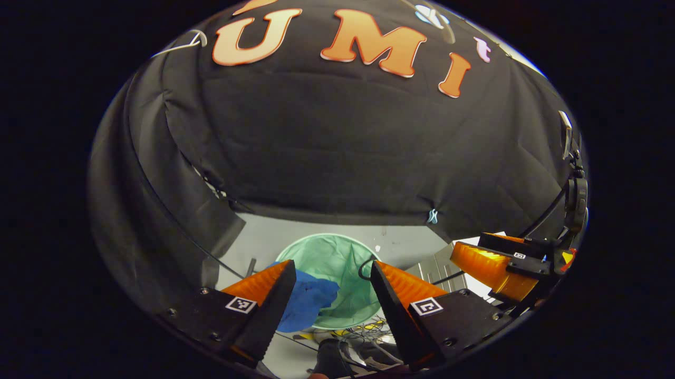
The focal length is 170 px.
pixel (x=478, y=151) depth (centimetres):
55.0
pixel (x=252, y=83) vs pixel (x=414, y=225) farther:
pixel (x=414, y=225)
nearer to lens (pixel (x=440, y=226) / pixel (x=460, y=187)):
pixel (x=460, y=187)
